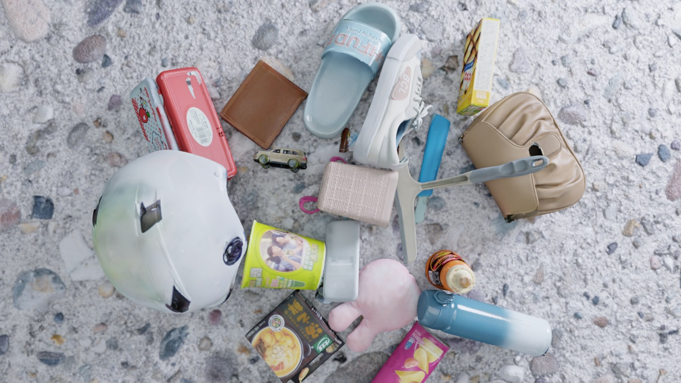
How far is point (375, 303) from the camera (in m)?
0.78
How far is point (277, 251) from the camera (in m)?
0.73
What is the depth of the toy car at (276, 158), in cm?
81.8
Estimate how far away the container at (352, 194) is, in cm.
78.6
